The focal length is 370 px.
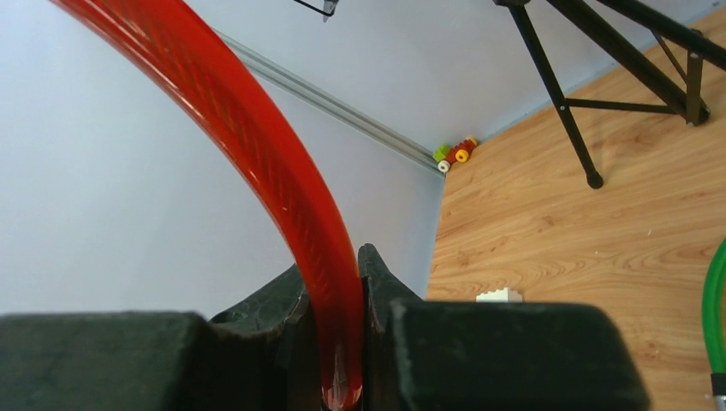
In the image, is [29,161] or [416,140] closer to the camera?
[29,161]

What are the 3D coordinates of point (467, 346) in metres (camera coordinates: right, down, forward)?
(0.010, 0.013, 0.032)

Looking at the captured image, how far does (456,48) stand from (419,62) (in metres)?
0.077

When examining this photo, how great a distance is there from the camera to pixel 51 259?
552 millimetres

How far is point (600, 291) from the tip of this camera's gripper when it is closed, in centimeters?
43.7

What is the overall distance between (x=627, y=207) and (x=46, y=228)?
829mm

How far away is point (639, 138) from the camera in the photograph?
19.22 inches

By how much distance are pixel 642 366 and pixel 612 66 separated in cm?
45.5

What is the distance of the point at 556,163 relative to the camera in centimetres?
59.9

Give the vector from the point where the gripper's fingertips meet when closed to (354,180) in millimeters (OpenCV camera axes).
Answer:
(-6, -71, 690)

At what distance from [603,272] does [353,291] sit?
19.17 inches

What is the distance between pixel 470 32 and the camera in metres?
0.614

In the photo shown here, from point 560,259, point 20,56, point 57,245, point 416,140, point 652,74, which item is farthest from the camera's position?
point 416,140

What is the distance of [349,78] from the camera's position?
78.2cm

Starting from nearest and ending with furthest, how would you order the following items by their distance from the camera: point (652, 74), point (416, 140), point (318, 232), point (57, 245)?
point (318, 232)
point (652, 74)
point (57, 245)
point (416, 140)

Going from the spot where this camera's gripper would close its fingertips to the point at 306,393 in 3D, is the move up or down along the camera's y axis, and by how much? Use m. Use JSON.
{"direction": "down", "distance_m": 0.024}

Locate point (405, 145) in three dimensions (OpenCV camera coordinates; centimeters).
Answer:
(11.5, -14.4, 91.2)

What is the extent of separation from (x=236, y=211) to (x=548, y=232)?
54.1 cm

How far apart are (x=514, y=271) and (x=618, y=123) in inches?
10.42

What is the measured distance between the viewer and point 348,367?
0.297ft

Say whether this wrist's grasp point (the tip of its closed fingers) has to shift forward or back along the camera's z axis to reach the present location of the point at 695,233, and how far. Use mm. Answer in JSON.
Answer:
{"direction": "forward", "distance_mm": 238}

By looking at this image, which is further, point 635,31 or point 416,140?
point 416,140

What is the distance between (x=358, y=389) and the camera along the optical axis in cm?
9.5

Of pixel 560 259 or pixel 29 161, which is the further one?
pixel 29 161

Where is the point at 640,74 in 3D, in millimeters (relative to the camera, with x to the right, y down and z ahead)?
(301, -138, 389)

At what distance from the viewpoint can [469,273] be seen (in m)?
0.675

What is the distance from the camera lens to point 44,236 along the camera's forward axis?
555 mm
